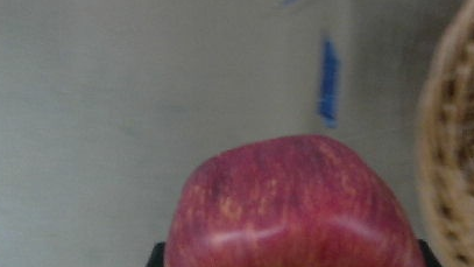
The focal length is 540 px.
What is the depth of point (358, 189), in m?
0.128
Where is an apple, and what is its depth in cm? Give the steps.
Pixel: (294, 253)
Edges: (167, 243), (417, 243)
Apparent size = 417 − 167 = 250 px
Real size ≈ 5.8 cm
Depth = focal length × real size / apparent size = 540 × 5.8 / 250 = 12.5 cm
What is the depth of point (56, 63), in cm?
28.4
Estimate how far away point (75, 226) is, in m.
0.295
